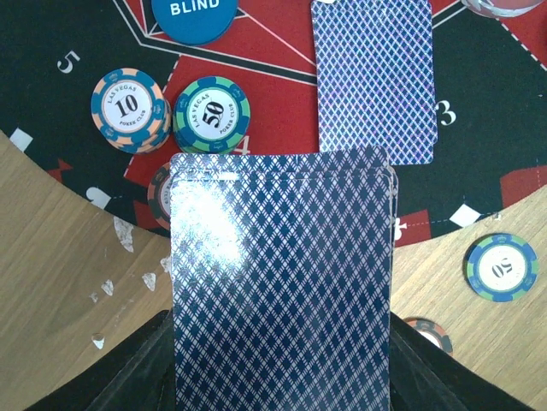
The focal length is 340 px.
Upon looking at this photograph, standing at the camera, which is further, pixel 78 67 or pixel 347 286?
pixel 78 67

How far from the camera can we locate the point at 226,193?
79 millimetres

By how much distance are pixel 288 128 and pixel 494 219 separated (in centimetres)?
13.0

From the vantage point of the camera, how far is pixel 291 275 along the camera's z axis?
80 millimetres

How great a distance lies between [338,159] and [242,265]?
0.034 metres

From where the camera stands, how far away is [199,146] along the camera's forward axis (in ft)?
0.593

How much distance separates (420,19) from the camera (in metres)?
0.178

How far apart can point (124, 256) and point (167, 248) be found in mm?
28

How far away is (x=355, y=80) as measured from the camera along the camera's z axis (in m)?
0.184

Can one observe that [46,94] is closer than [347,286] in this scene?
No

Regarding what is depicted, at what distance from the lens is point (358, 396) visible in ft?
0.258

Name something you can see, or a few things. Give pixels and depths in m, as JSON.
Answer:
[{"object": "matt mat", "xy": [487, 128], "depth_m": 0.185}]

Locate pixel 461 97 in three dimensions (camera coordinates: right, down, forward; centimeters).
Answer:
(10.5, -6.2, 18.5)

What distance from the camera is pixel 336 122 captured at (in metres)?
0.186

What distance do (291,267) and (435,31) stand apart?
174mm

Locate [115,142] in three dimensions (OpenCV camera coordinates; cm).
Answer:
(-8.4, -3.6, 18.0)

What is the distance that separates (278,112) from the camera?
190 mm

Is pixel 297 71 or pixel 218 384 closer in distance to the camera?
pixel 218 384
